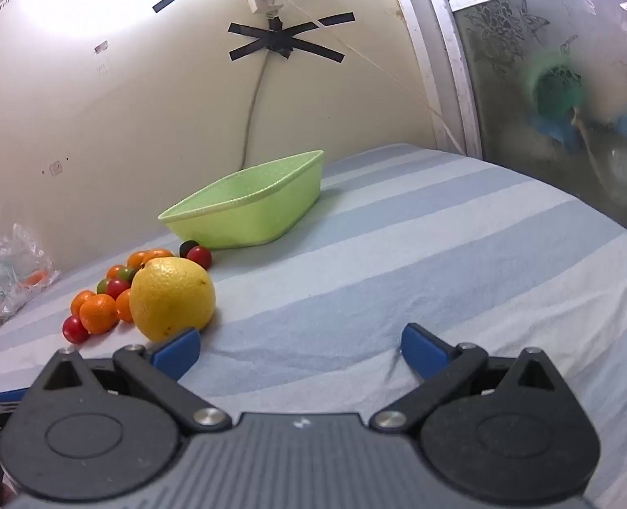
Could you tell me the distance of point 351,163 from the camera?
496mm

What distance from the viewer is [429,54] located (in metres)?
0.446

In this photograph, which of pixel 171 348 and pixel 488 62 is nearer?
pixel 171 348

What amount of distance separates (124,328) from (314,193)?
0.823 feet

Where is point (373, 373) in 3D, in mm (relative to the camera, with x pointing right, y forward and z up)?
(29, 138, -57)

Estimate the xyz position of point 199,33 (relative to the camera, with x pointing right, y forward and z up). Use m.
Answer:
(-0.193, 0.406, 0.388)

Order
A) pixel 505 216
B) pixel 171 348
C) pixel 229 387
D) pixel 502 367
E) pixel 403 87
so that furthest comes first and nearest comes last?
pixel 403 87 > pixel 505 216 > pixel 229 387 > pixel 171 348 > pixel 502 367

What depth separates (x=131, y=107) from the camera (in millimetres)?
440

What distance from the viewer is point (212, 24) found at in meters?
0.404

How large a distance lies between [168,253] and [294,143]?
0.332 metres

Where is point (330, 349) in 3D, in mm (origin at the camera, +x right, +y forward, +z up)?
(9, 160, -51)

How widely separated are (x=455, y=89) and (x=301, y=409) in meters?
0.585

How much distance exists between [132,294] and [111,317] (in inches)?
3.73

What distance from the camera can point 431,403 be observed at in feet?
0.203

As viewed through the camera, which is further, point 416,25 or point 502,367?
point 416,25

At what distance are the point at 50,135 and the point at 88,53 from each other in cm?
18.3

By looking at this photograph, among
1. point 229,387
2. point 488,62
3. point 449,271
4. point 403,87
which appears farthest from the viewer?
point 403,87

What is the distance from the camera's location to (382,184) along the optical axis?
357 millimetres

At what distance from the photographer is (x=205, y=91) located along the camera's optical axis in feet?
1.503

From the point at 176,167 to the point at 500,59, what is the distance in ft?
1.930

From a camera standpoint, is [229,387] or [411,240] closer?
[229,387]

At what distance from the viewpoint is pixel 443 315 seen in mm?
153

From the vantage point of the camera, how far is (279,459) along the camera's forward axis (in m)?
0.045
